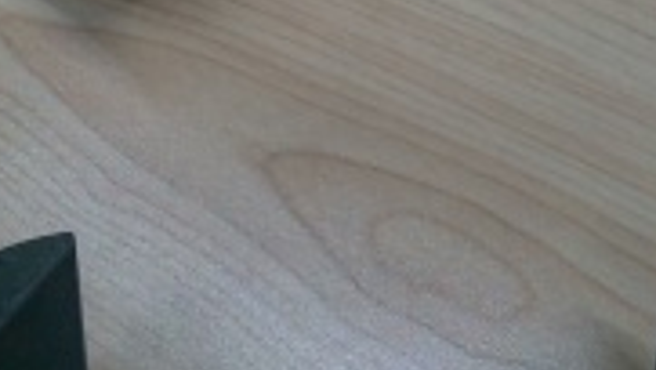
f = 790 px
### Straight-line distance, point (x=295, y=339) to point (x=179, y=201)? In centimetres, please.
~2.9 cm

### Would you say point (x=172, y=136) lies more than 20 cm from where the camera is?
no

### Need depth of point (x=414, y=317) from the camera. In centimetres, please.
~10.9 cm

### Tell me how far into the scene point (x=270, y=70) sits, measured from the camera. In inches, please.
~5.3 in

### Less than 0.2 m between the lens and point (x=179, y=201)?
yes

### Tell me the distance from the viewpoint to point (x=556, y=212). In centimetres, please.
~11.9 cm

